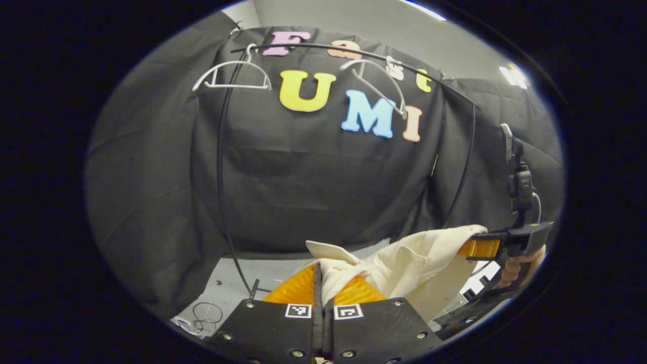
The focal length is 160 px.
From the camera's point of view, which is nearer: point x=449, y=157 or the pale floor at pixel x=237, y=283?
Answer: The pale floor at pixel x=237, y=283
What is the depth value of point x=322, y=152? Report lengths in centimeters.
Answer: Approx. 100.4 cm
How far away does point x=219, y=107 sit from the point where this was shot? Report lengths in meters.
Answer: Approx. 0.784 m
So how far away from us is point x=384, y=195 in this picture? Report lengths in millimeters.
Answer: Approx. 1255 mm
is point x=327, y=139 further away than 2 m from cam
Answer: No
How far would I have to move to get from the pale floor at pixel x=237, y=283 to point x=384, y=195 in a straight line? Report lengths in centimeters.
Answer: Approx. 142.2 cm
